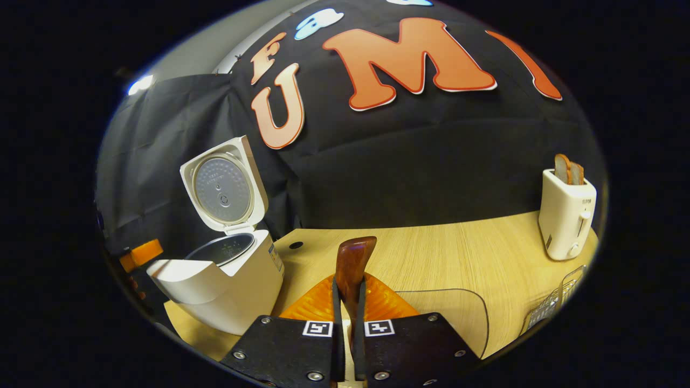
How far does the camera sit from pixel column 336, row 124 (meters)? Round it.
0.43

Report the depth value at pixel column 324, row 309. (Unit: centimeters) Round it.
8

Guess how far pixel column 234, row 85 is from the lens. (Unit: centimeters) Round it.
58

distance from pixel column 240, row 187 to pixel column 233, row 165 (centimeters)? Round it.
6

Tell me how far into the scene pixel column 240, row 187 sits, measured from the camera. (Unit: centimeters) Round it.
33

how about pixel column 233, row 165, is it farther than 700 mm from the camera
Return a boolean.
False

